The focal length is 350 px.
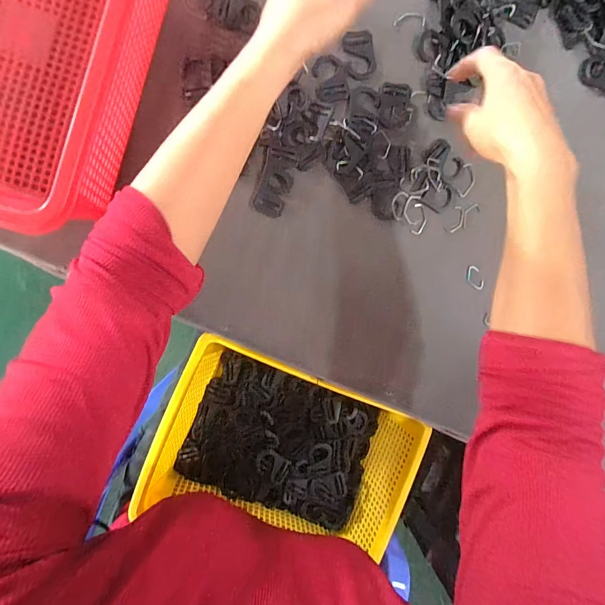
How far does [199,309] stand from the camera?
0.37 m

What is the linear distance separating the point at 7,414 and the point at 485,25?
54.2 centimetres

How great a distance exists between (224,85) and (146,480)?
1.311 ft

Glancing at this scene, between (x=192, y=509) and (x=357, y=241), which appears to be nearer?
(x=192, y=509)

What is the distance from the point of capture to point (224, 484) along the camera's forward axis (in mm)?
463

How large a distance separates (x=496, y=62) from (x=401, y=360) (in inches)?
11.58

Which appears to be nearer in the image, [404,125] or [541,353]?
[541,353]

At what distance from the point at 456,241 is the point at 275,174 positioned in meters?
0.22

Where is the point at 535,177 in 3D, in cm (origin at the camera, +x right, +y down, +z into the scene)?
(17.5, -9.4, 26.0)

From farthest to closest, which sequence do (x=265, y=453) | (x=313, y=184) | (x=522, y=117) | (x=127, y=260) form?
(x=265, y=453) > (x=313, y=184) > (x=522, y=117) > (x=127, y=260)

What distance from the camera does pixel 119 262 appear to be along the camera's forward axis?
0.765ft

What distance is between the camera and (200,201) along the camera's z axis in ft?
0.87

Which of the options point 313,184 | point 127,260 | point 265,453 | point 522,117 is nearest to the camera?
point 127,260

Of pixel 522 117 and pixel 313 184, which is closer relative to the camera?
pixel 522 117

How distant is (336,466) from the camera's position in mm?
482

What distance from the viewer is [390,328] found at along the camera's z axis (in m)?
0.40

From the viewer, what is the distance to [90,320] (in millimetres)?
218

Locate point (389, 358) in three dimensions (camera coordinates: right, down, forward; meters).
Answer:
(0.100, 0.065, 0.399)

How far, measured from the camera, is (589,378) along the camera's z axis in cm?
23.7

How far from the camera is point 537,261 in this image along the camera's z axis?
262 mm

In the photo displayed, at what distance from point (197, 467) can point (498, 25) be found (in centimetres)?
66.0

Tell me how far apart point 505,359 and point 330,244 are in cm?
20.3

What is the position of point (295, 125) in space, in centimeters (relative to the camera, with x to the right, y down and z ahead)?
(-0.7, -19.3, 37.8)
